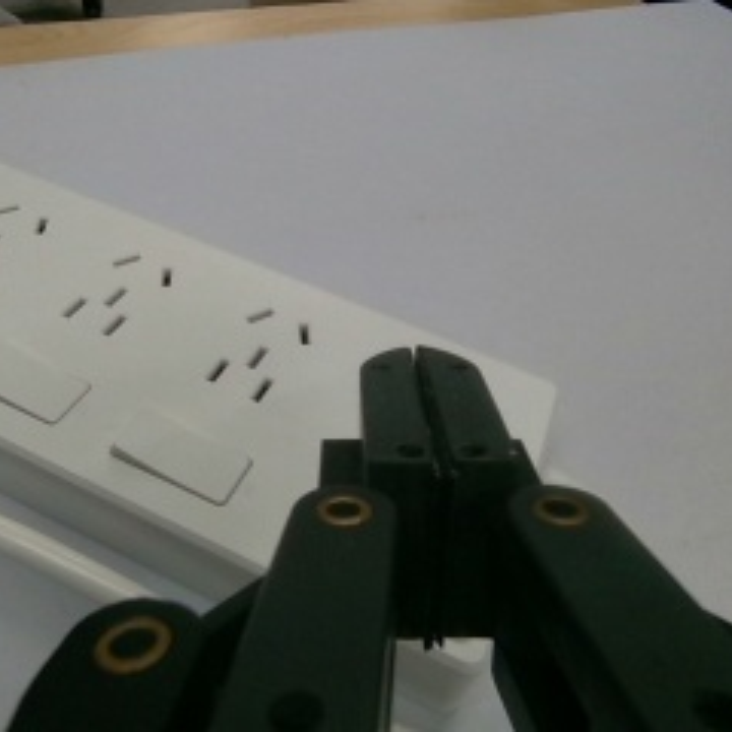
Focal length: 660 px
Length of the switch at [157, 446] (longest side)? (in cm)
It measures roughly 3.0 cm.
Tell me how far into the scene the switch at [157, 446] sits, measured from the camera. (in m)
It's roughly 0.148 m from the lens.
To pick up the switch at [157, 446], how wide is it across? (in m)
It measures about 0.012 m.
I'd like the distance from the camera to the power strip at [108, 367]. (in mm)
Close to 163 mm.
